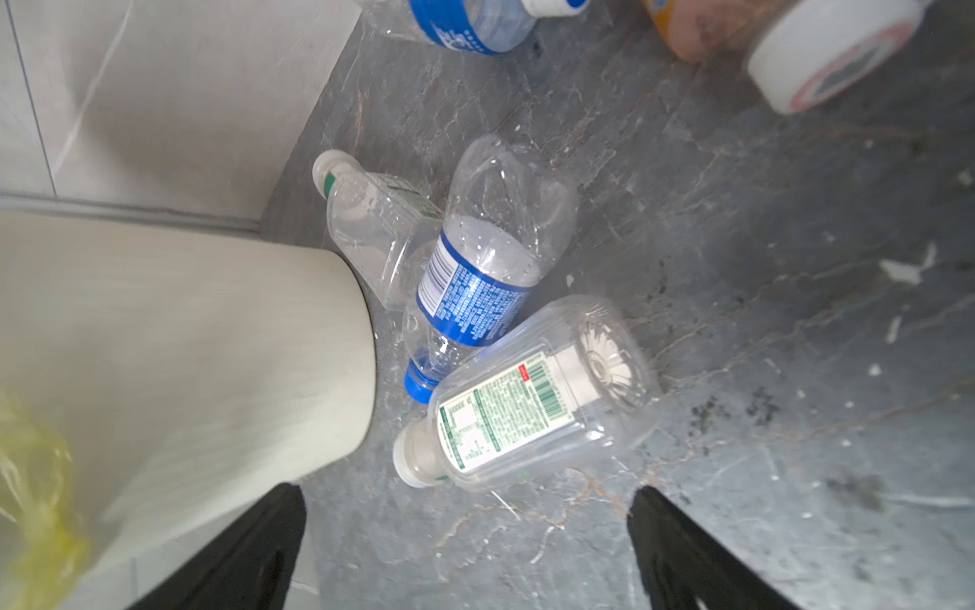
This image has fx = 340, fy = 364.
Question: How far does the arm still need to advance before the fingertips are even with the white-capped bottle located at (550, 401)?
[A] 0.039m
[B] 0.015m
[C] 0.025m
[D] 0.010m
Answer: A

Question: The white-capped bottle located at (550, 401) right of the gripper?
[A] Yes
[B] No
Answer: A

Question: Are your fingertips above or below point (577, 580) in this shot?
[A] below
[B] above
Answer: B

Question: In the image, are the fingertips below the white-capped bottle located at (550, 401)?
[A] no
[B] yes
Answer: B

